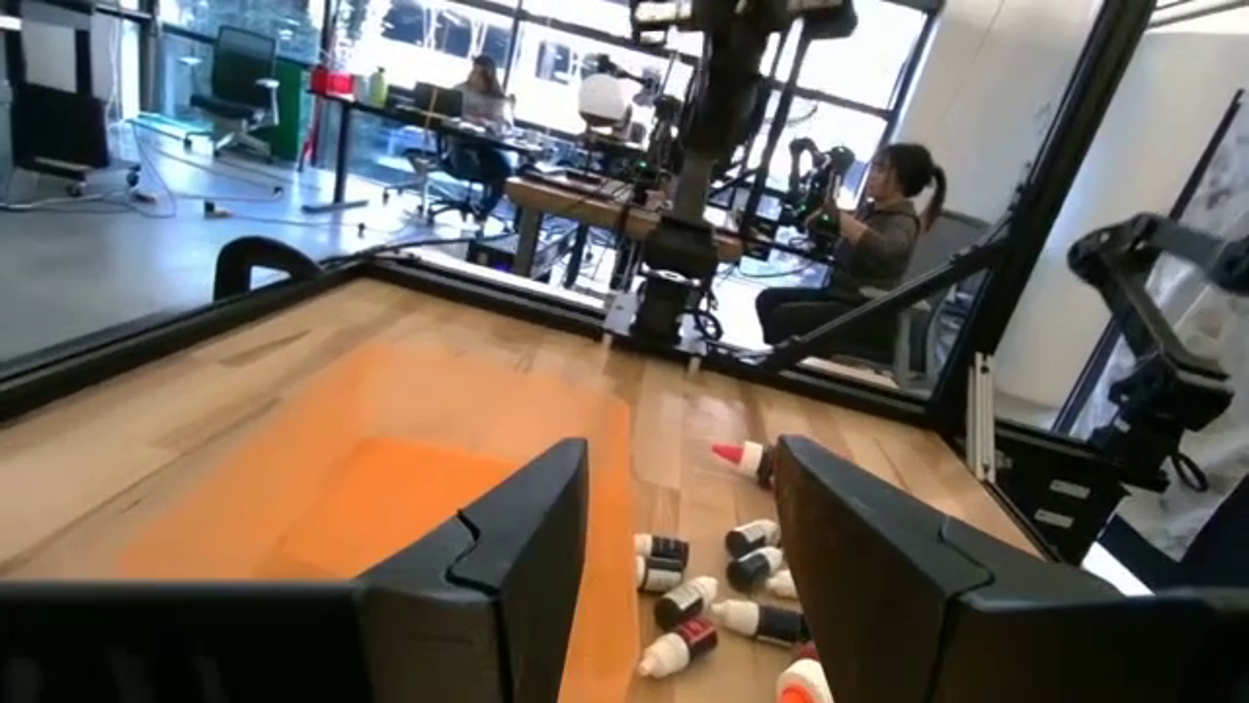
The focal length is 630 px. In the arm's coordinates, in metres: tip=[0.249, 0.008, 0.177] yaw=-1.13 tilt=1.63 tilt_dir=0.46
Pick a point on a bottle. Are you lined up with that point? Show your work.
Bottle: at (684, 604)
Where the gripper would land if it went straight down: below the picture
Error right in the picture ≈ 0.061 m
Error up in the picture ≈ 0.189 m
Picture right, in the arm's axes = (cos(yaw), sin(yaw)) = (cos(-1.13), sin(-1.13)) = (0.427, -0.904)
Picture up, in the arm's axes = (-sin(yaw), cos(yaw)) = (0.904, 0.427)
Move = error right × picture right + error up × picture up = 0.061 × (0.427, -0.904) + 0.189 × (0.904, 0.427) = (0.197, 0.026) m
Goal = tip + move = (0.249, 0.008) + (0.197, 0.026) = (0.446, 0.034) m
Distance to move = √(0.197² + 0.026²) = 0.199 m
Lined up (within 0.02 m)? 0.199 ≥ 0.02, so no
